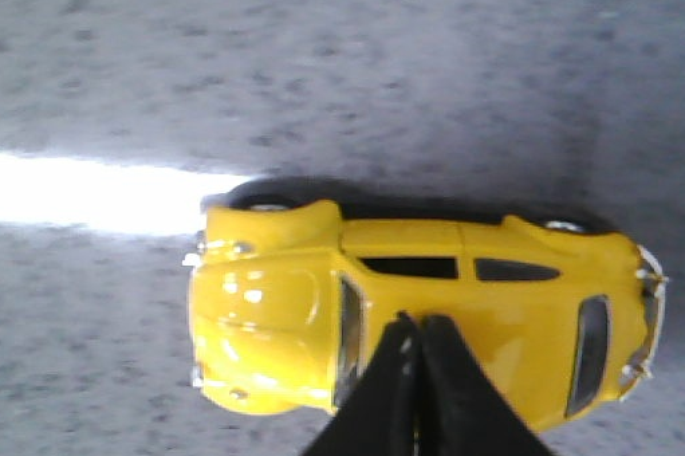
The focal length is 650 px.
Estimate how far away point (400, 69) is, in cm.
14.7
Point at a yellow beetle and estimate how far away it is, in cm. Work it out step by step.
Pixel: (554, 303)
Opposite edges: (189, 297), (657, 338)
Apparent span = sqrt((657 - 189)^2 + (338 - 297)^2) = 470 px
Actual span ≈ 10.0 cm
Depth = focal length * actual span / apparent span = 650 * 10.0 / 470 = 13.8 cm
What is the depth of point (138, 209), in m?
0.149
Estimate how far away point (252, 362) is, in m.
0.130
